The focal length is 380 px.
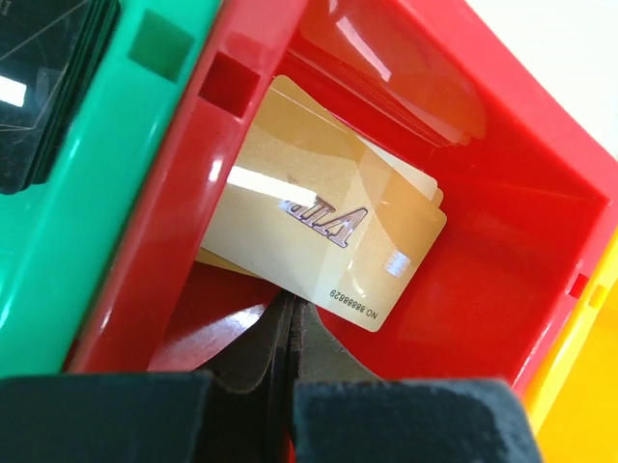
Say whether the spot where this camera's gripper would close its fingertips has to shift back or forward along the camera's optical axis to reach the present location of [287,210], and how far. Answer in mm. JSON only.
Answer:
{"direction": "back", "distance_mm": 31}

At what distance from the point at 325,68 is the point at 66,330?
8.6 centimetres

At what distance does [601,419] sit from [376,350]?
12.6 cm

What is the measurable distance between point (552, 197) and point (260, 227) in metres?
0.091

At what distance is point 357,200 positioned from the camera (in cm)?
12.7

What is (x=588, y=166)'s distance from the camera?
94 mm

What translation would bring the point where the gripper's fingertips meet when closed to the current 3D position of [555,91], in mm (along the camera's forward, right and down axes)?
(45, 133, -99)

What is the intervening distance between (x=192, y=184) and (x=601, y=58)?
0.242m

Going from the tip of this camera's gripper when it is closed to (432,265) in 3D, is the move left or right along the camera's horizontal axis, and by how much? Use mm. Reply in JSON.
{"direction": "right", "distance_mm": 54}

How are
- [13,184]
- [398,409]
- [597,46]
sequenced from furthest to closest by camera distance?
[597,46]
[13,184]
[398,409]

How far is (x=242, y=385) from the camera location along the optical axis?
0.061 metres

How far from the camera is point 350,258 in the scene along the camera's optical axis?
132 mm

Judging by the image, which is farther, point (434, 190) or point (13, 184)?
point (434, 190)

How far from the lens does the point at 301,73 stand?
108 mm

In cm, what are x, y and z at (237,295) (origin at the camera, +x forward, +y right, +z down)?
(13.7, -2.9, 2.2)

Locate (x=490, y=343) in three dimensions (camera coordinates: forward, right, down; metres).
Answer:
(0.119, 0.056, 0.035)

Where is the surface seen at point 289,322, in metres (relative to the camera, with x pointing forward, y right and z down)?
(0.109, -0.008, 0.026)

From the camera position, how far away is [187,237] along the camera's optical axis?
0.057 metres

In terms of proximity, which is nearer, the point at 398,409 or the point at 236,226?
the point at 398,409

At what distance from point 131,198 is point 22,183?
0.052m

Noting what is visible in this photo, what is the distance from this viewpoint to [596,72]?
0.202 metres

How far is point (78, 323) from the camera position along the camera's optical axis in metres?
0.055

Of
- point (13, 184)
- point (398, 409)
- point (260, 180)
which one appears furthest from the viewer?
point (260, 180)

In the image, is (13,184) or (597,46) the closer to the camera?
(13,184)

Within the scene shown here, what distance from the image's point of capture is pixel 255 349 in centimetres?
8.6

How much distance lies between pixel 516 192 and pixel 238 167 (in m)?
0.092

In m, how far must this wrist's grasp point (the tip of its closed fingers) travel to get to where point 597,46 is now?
0.206
